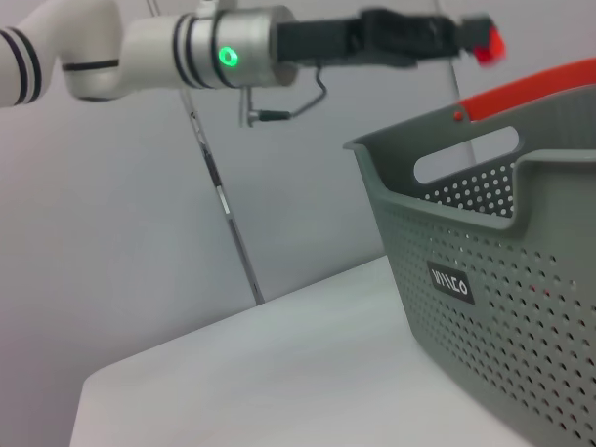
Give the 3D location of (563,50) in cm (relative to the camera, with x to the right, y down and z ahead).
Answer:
(36.9, -24.2, 83.1)

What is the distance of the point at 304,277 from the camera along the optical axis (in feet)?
2.69

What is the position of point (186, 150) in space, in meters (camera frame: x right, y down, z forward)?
(-0.142, -0.093, 0.754)

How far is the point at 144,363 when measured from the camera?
2.390 ft

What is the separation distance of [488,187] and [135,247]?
1.450 ft

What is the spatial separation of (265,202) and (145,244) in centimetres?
16.5

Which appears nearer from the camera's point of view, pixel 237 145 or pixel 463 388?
pixel 463 388

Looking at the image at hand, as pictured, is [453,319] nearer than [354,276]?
Yes

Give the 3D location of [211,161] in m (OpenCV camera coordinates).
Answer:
(-0.112, -0.080, 0.763)

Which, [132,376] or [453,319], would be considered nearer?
[453,319]

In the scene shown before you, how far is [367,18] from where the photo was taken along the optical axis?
421 mm

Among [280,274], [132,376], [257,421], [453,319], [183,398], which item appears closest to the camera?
[453,319]

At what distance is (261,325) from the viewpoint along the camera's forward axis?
0.72m

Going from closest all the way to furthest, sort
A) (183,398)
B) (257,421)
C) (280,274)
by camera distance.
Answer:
(257,421)
(183,398)
(280,274)

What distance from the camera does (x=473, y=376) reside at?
0.41m

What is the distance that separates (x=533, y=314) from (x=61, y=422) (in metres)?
0.69

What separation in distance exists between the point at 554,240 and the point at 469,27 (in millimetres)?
233

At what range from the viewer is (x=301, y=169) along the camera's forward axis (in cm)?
79.1

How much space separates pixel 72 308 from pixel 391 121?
48.7 centimetres

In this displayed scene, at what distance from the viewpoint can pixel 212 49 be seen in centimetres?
45.7

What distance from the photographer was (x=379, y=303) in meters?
0.67

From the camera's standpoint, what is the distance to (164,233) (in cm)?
77.0

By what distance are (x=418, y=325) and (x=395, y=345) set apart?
0.07m
